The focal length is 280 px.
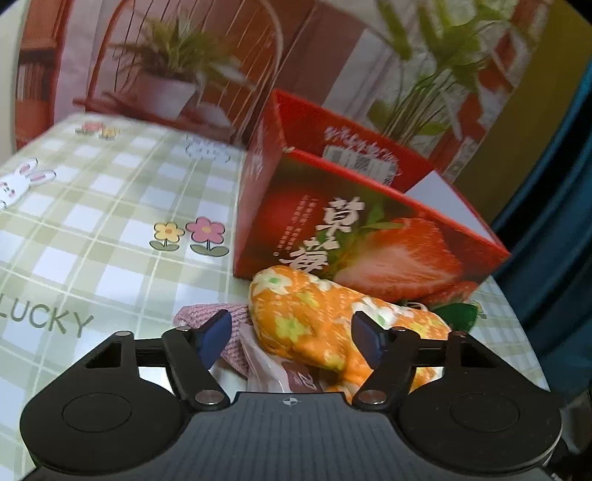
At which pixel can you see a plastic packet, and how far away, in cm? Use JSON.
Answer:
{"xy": [266, 370], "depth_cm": 15.6}

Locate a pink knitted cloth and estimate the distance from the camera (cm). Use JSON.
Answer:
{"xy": [238, 345], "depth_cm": 19.0}

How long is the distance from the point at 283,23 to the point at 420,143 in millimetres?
396

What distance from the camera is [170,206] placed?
10.93 inches

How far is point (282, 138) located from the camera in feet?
0.602

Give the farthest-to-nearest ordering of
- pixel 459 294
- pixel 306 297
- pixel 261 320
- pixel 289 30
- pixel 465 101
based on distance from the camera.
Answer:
pixel 465 101 > pixel 289 30 > pixel 459 294 > pixel 306 297 > pixel 261 320

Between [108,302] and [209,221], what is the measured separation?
143 millimetres

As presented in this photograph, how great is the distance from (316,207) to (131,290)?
0.158 meters

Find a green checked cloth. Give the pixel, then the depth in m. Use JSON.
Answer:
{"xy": [93, 221], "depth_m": 0.215}

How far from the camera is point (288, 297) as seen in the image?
18.4 cm

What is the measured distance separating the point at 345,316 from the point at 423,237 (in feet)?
0.349

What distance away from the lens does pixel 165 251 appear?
0.769ft

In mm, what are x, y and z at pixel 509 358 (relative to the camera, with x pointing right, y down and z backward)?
(369, 186, -327)

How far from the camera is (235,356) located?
18.4 centimetres

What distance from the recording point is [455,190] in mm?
374

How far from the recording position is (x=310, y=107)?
35.2cm

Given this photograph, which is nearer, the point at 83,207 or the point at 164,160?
the point at 83,207

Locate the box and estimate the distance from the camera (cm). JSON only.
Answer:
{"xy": [370, 229], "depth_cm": 21.8}

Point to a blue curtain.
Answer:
[555, 221]

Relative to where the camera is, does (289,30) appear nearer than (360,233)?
No

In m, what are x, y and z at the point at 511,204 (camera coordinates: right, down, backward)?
(0.683, -0.134, -0.639)

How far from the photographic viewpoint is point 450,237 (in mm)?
231
